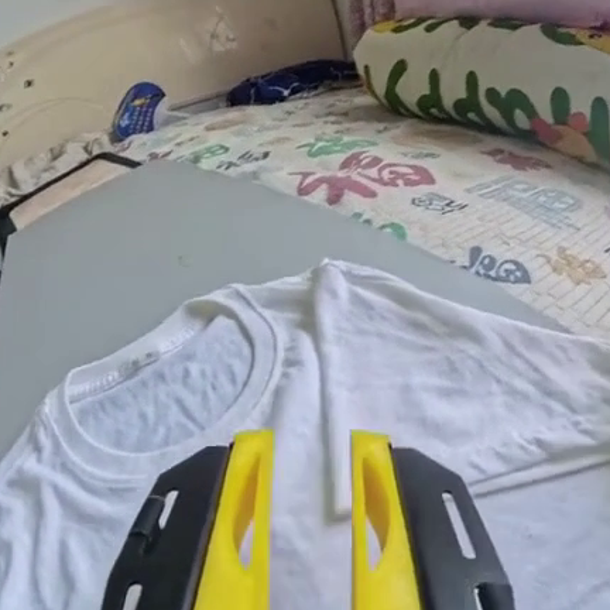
Question: Who's closer to the camera, the spot at (82,157) or the spot at (148,448)? Answer in JSON.
Answer: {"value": "spot at (148,448)"}

Question: Camera distance of the spot at (285,421) (m)? Answer in JSON.
Answer: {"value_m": 0.370}

Question: If I'm looking through this camera, how far away is the spot at (501,182) (m)? Answer in JSON.
Answer: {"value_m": 0.874}

Question: How much greater is the camera distance to the spot at (401,271) than to the spot at (509,370) (m)? Answer in JSON.
Answer: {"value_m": 0.188}

Question: What's the z-distance of the spot at (105,565) from the camera (m)? Answer in JSON.
Answer: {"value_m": 0.271}

